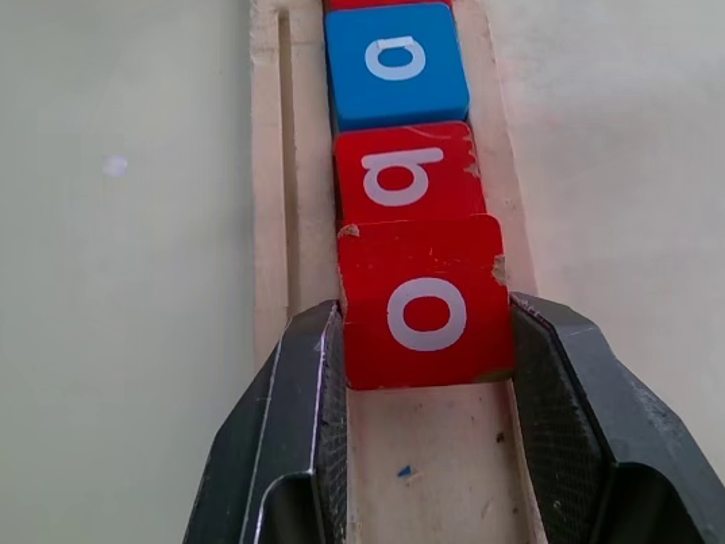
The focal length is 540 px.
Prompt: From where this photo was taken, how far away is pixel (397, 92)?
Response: Around 4.9 inches

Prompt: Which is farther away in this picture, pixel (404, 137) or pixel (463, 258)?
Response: Pixel (404, 137)

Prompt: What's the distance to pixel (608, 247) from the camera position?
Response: Around 4.8 inches

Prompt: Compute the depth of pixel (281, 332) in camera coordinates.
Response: Around 4.4 inches

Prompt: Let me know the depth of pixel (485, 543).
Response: Around 3.9 inches

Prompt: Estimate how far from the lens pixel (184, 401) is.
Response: Around 4.4 inches

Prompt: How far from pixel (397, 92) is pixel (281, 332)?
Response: Around 2.4 inches

